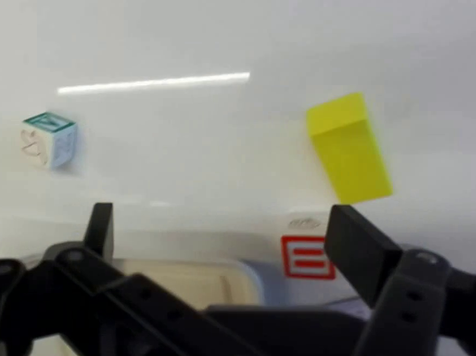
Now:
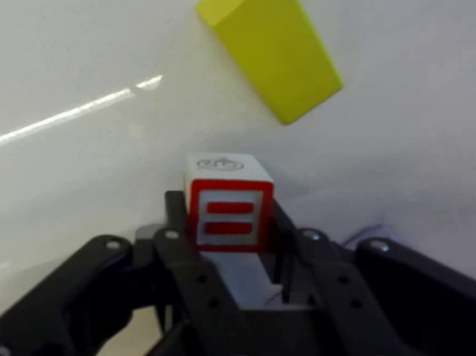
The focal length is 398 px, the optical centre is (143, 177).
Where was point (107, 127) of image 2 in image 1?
[221, 162]
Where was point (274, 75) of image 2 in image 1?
[344, 173]
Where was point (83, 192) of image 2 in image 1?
[190, 196]
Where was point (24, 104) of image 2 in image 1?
[173, 130]
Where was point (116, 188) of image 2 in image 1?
[213, 202]
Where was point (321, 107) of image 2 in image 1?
[373, 201]
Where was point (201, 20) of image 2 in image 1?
[308, 119]
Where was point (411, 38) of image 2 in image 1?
[455, 180]
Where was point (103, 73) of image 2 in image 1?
[231, 130]
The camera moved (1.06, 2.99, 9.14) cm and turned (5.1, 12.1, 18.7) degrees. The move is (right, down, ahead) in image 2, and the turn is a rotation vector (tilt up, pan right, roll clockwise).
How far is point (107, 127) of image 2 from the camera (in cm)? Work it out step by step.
Same point in image 1: (221, 162)
Lens distortion: small
Corrected for the turn = (221, 162) rotated by (-5.1, -12.1, -18.7) degrees = (134, 187)
Shift in y = 187 - 127 = 60 px
Pixels from centre = 187 - 177 = 10 px
Depth = (focal length · move down - pixels from centre · move ahead) / shift = (398 · 2.99 - 10 · 9.14) / 60 = (1190.02 - 91.4) / 60 = 1098.62 / 60 = 18.3 cm
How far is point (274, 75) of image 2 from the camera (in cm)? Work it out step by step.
Same point in image 1: (344, 173)
Lens distortion: small
Corrected for the turn = (344, 173) rotated by (-5.1, -12.1, -18.7) degrees = (243, 161)
Shift in y = 161 - 75 = 86 px
Pixels from centre = 161 - 177 = -16 px
Depth = (focal length · move down - pixels from centre · move ahead) / shift = (398 · 2.99 - (-16) · 9.14) / 86 = (1190.02 - (-146.24)) / 86 = 1336.26 / 86 = 15.5 cm
